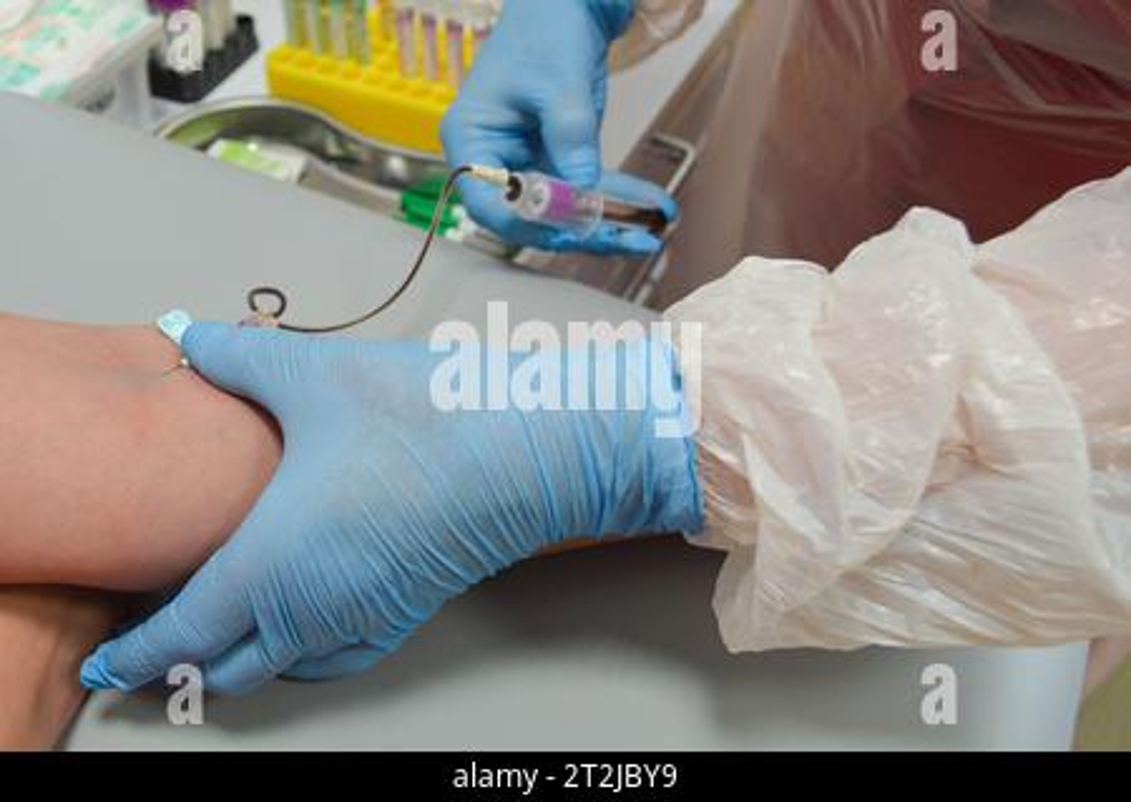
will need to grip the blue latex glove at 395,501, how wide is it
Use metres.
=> 0.098 m.
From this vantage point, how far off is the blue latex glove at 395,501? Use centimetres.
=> 59.6 cm.
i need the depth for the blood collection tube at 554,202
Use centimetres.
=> 73.5 cm.
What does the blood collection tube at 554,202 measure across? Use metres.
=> 0.019 m.
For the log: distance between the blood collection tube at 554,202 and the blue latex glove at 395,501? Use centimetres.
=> 18.8 cm.
